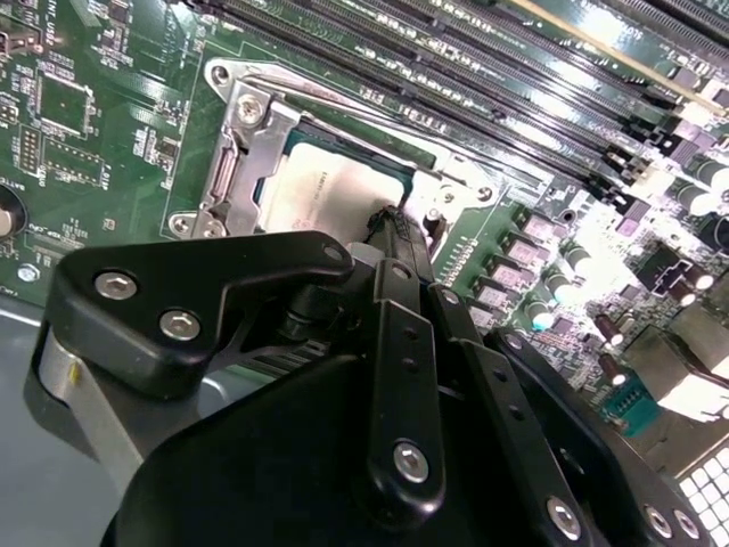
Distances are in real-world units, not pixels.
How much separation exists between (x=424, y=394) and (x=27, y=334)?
0.177 metres

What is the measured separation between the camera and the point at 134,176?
0.519 ft

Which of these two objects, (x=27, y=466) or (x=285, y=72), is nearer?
(x=285, y=72)

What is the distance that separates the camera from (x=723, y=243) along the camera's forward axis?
15.0cm

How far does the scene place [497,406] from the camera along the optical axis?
0.085 meters

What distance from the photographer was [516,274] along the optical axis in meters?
0.166

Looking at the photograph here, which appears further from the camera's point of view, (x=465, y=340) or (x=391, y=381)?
(x=465, y=340)

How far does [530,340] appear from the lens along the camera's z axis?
7.44 inches

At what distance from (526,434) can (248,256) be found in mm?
65

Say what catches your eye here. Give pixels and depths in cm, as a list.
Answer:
- motherboard (104, 147): 15.4 cm
- cpu (325, 193): 14.9 cm

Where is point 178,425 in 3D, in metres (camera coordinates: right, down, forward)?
(-0.029, 0.024, 0.070)

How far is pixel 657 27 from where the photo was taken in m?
0.129

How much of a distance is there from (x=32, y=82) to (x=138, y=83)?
3.5 centimetres

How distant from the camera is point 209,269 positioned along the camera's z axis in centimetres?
8.8

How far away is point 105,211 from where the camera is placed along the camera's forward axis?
0.544 feet

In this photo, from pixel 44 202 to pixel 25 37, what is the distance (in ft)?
0.183

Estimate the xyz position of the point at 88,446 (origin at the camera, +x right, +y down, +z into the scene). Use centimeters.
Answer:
(-4.9, 3.1, 7.9)

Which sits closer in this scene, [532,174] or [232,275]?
[232,275]
